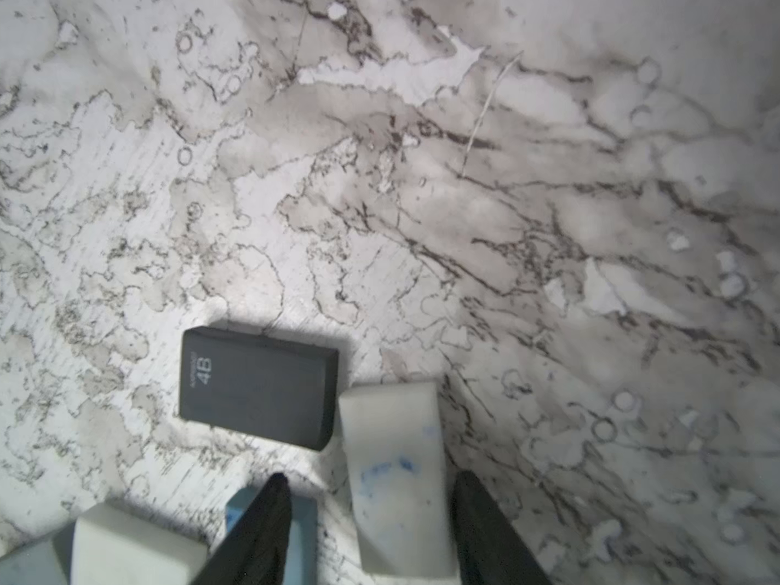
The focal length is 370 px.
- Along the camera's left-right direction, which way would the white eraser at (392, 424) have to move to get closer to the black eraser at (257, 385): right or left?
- left
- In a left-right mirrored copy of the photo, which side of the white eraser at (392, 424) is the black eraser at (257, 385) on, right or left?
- right
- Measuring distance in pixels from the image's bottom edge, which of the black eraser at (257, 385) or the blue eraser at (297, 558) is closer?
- the blue eraser
